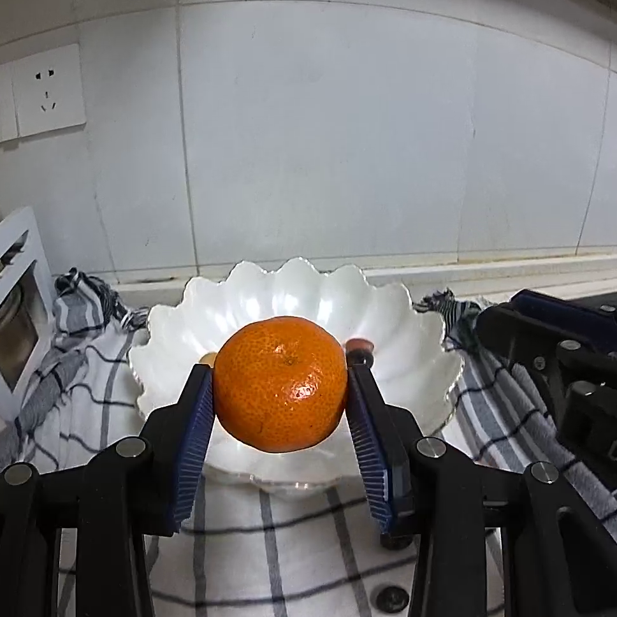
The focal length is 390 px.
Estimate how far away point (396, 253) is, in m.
0.479
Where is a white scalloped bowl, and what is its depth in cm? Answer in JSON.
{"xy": [417, 374], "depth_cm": 34.0}
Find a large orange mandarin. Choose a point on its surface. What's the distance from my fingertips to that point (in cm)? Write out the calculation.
Where the fingertips would meet: pixel (279, 376), depth ≈ 13.1 cm
Large orange mandarin: pixel (278, 374), depth ≈ 10.7 cm
Ahead = object depth - fingertip depth = 10.7 - 13.1 = -2.4 cm
Right of the fingertips ≈ 0.0 cm
Down from the fingertips ≈ -0.7 cm
Straight-line distance = sqrt(ahead^2 + right^2 + down^2) = sqrt((-2.4)^2 + 0.0^2 + (-0.7)^2) = 2.5 cm
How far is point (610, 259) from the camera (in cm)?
51.1
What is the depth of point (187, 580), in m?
0.201
